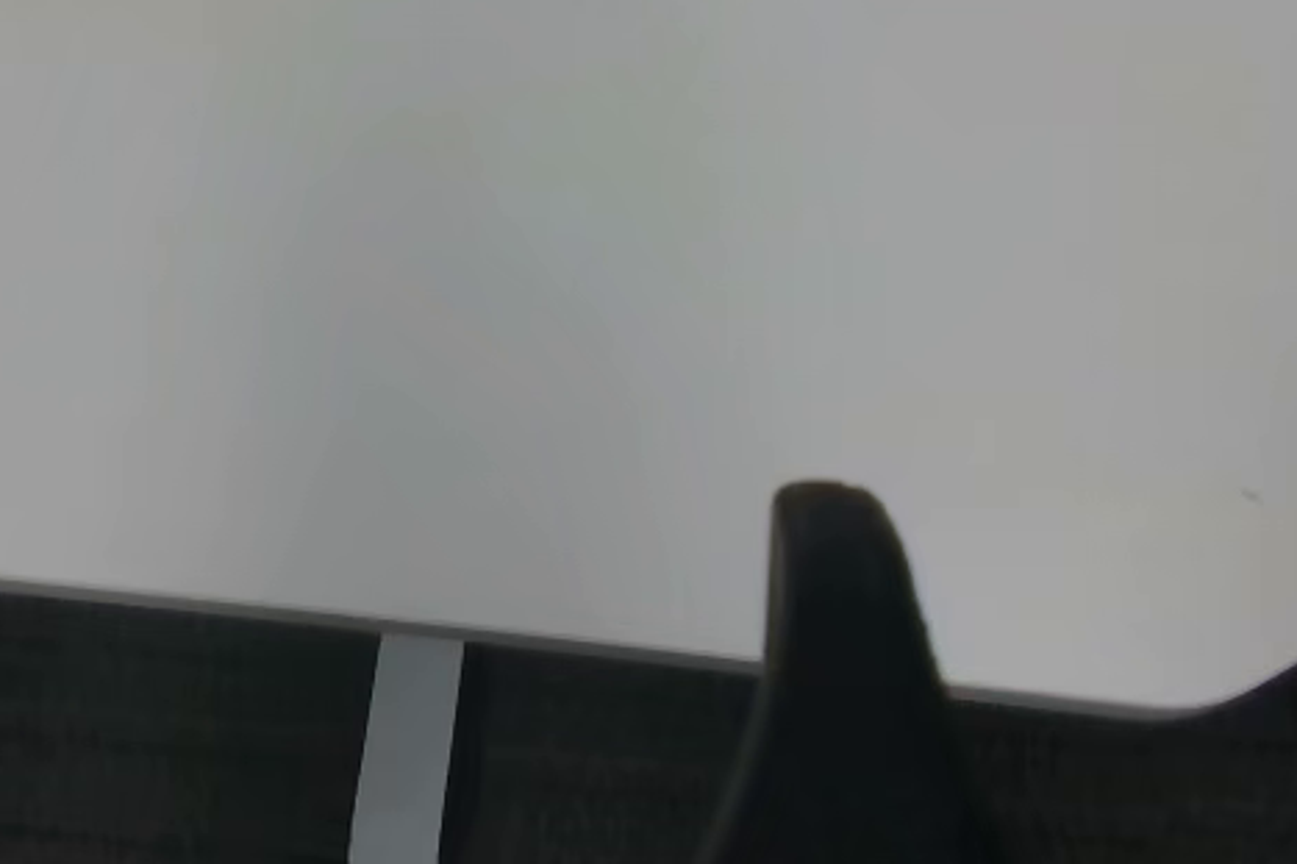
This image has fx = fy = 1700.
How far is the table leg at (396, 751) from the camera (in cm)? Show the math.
True size ≈ 6.0 cm
Edges: (365, 747), (447, 758)
Size in pixels = √((447 − 365)² + (758 − 747)²) = 83 px
Depth = focal length × true size ÷ size in pixels = 1700 × 6.0 ÷ 83 = 122.9 cm
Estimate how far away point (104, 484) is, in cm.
47.8
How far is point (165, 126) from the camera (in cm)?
52.9
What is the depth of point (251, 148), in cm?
52.6
